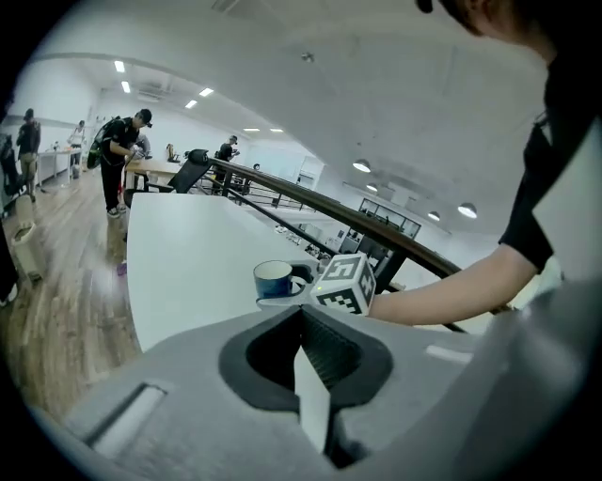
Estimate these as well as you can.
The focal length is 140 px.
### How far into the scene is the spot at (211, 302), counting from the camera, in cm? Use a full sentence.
From the viewpoint of this photo, the spot at (211, 302) is 25.2 centimetres away.

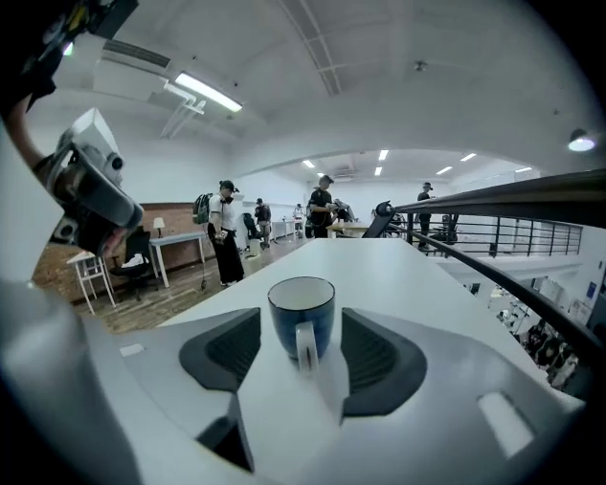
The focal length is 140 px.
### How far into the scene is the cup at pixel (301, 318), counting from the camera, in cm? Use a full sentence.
From the viewpoint of this photo, the cup at pixel (301, 318) is 12.9 centimetres away.

